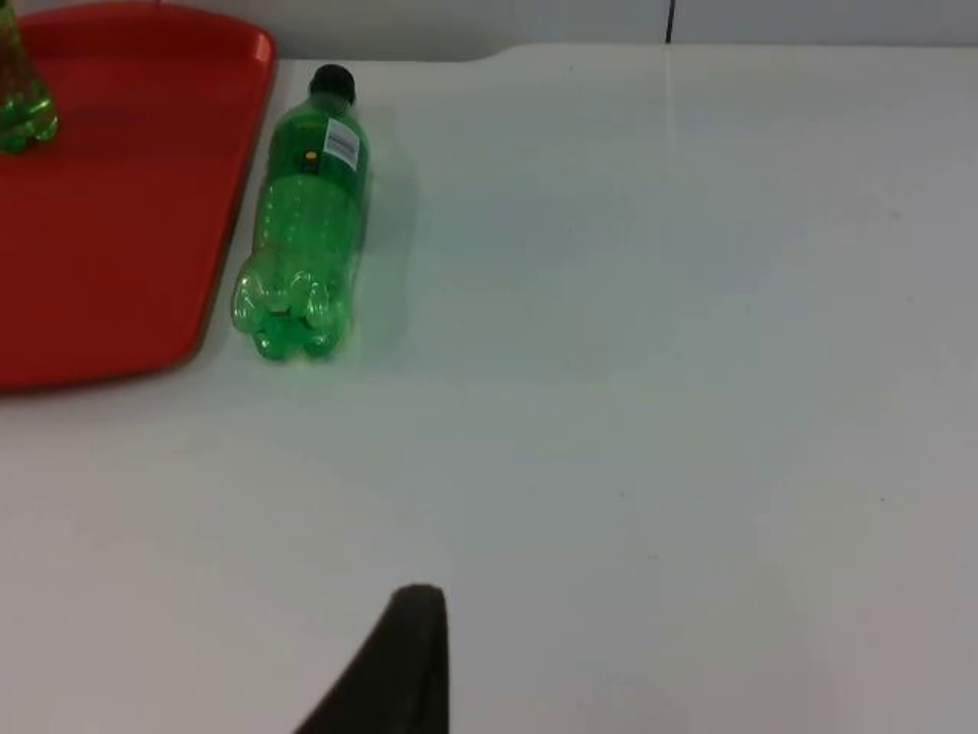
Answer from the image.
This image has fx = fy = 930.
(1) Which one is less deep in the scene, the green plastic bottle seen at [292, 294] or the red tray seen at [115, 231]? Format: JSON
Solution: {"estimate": "green plastic bottle"}
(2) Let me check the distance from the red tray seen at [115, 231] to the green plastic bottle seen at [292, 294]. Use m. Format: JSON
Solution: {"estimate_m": 0.171}
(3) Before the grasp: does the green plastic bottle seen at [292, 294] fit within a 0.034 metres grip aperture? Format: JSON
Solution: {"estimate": false}
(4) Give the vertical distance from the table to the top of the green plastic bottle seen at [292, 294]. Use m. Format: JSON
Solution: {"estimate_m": 0.059}
